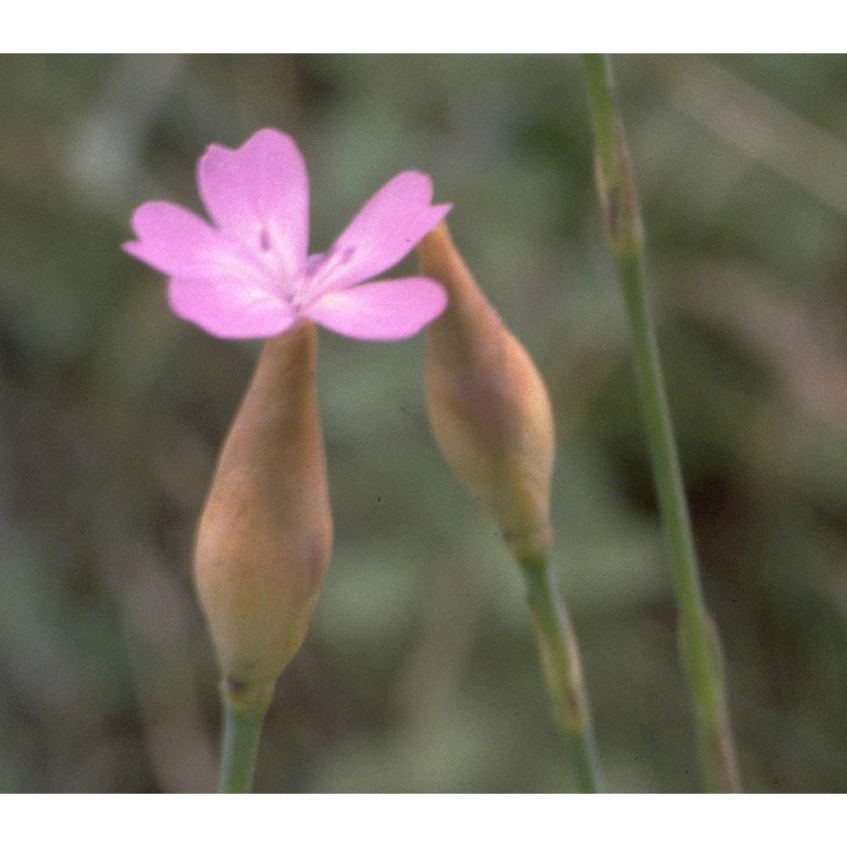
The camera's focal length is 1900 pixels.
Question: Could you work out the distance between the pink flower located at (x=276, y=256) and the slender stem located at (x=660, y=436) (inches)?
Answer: 0.7

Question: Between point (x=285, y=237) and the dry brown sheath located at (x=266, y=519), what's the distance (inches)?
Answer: 0.4

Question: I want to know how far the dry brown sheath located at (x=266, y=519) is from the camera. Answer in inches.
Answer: 2.6

